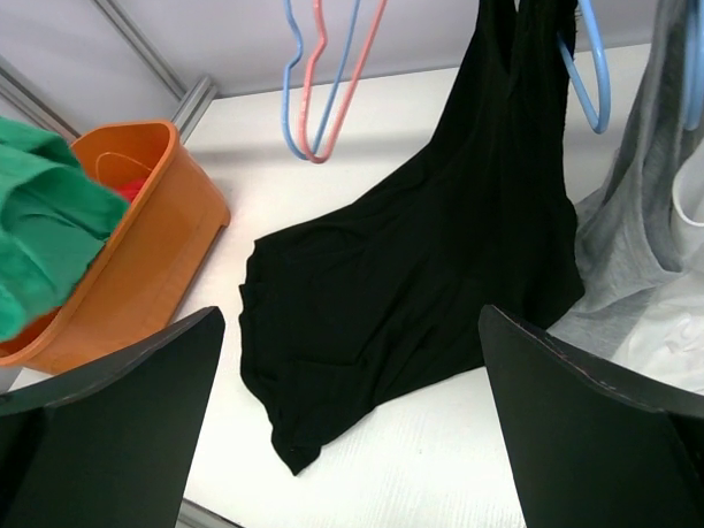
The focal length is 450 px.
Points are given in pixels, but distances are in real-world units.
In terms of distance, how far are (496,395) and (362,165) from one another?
1.915 feet

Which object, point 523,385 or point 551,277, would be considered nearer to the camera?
point 523,385

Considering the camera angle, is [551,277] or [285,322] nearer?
[551,277]

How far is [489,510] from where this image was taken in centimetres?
38.9

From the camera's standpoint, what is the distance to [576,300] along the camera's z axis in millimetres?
378

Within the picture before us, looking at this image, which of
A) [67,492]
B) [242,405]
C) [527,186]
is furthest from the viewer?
[242,405]

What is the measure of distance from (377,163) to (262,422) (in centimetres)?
39.7

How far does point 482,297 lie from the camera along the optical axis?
454 mm

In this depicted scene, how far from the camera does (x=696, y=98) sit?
0.23 metres

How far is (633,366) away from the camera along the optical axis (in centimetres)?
39.4

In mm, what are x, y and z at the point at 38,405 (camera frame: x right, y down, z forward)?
(-50, 23, 71)

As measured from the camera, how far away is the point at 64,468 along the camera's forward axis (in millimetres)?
70

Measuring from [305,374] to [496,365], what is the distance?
1.300 feet

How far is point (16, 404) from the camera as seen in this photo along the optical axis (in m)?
0.07

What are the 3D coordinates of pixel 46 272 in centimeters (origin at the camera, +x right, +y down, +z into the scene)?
(-31.7, 0.8, 46.3)

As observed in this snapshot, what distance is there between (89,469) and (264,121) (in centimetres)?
85.4

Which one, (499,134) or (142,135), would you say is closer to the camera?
(499,134)

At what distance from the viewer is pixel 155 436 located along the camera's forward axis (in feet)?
0.33

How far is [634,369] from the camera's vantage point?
1.292 ft

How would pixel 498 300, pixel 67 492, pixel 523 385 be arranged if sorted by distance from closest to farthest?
pixel 67 492
pixel 523 385
pixel 498 300

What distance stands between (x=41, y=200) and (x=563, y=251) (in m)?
0.52

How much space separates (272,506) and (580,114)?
601mm

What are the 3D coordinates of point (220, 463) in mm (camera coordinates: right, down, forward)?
(-152, 229, 513)
